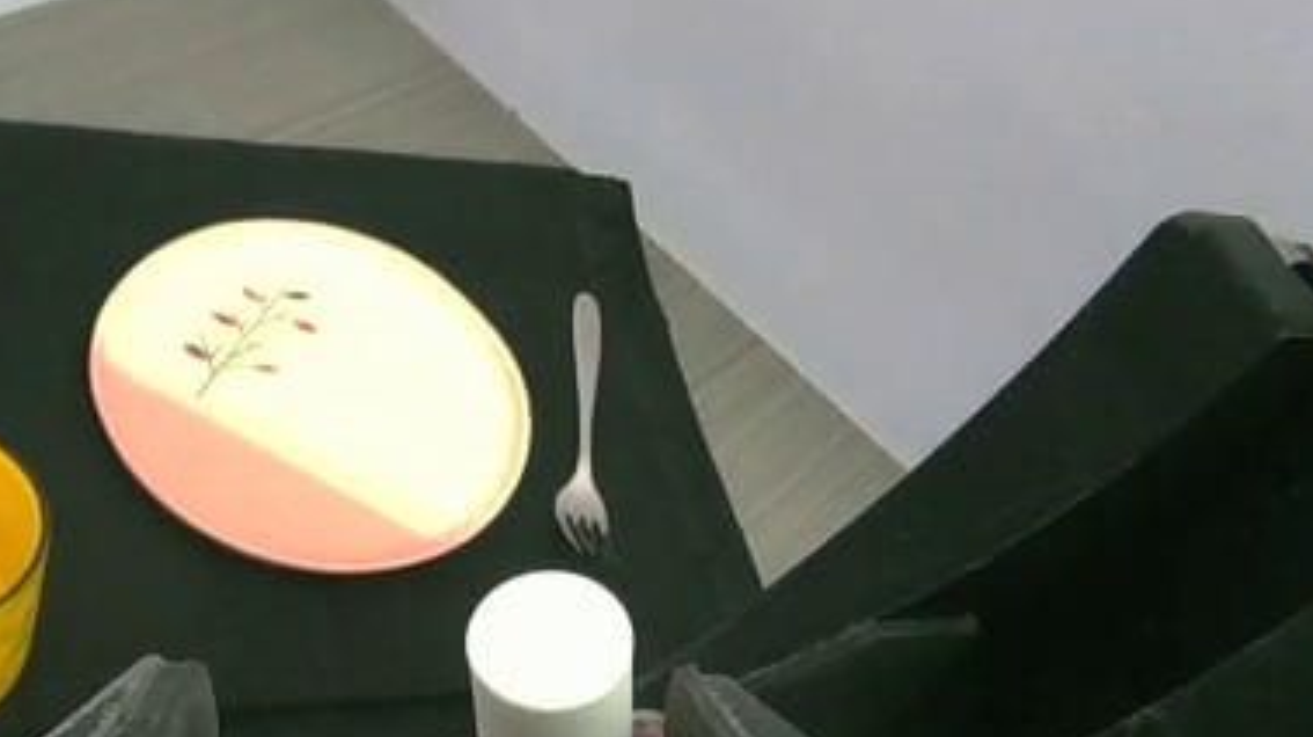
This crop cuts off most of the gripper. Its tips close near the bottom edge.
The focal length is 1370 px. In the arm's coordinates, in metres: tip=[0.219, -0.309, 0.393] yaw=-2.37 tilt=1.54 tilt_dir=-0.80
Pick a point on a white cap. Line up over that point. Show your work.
White cap: pixel (557, 693)
Going straight down, the gripper lands at: (438, 702)
Error right in the image ≈ 0.004 m
Error up in the image ≈ -0.013 m
Image right, in the arm's axes = (cos(yaw), sin(yaw)) = (cos(-2.37), sin(-2.37)) = (-0.717, -0.697)
Image up, in the arm's axes = (-sin(yaw), cos(yaw)) = (0.697, -0.717)
Move = error right × image right + error up × image up = 0.004 × (-0.717, -0.697) + (-0.013) × (0.697, -0.717) = (-0.012, 0.007) m
Goal = tip + move = (0.219, -0.309) + (-0.012, 0.007) = (0.207, -0.302) m
Distance to move = √((-0.012)² + 0.007²) = 0.014 m
Lined up before the move (within 0.02 m)? 0.014 < 0.02, so yes
